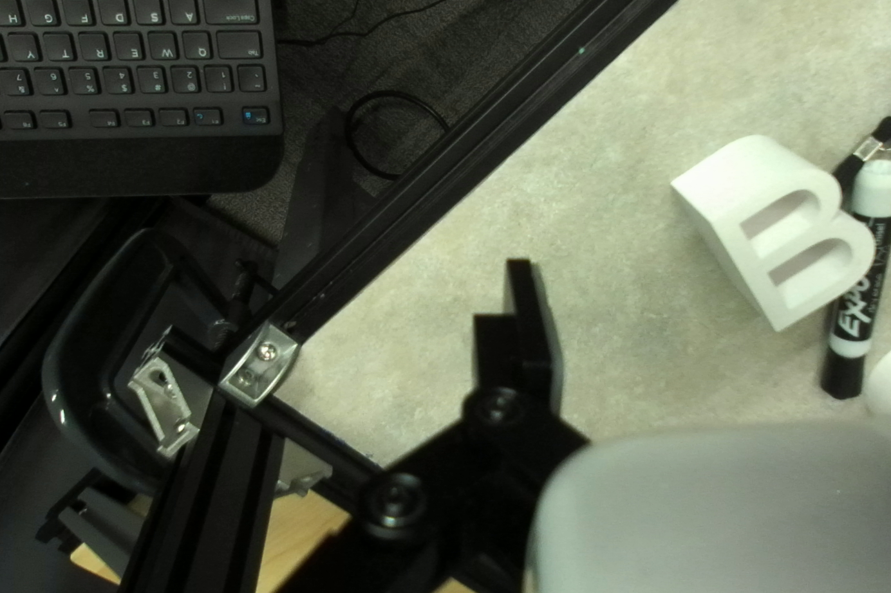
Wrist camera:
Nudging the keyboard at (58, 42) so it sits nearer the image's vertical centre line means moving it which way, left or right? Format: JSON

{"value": "right"}

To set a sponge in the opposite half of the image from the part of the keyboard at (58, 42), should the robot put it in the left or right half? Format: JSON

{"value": "right"}

